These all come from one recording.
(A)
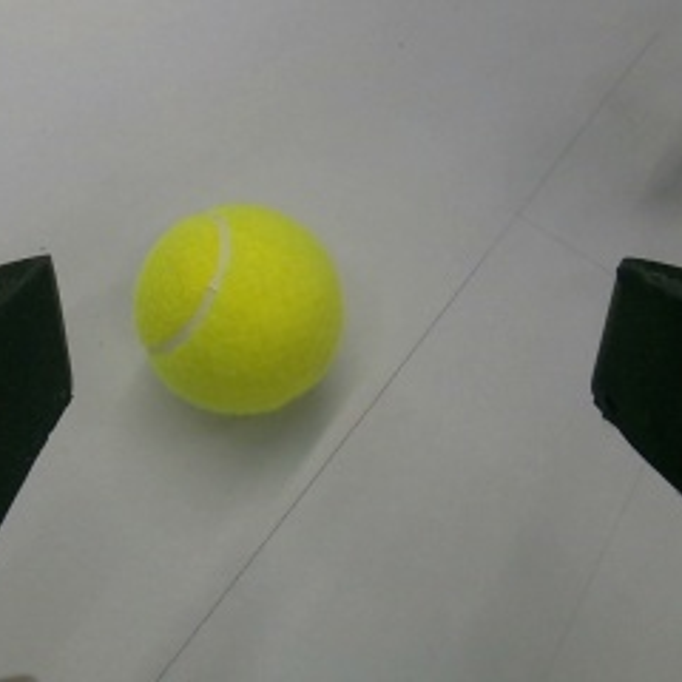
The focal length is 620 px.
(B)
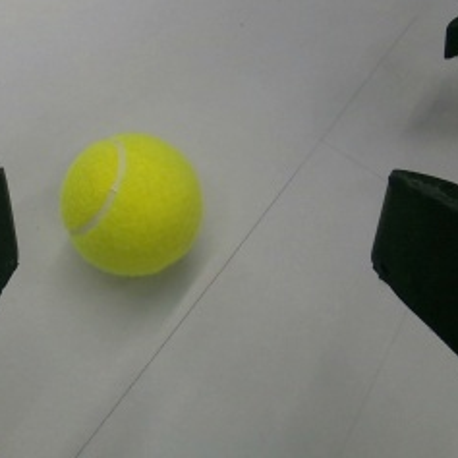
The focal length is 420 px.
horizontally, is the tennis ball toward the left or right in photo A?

Left

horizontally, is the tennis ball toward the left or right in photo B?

Left

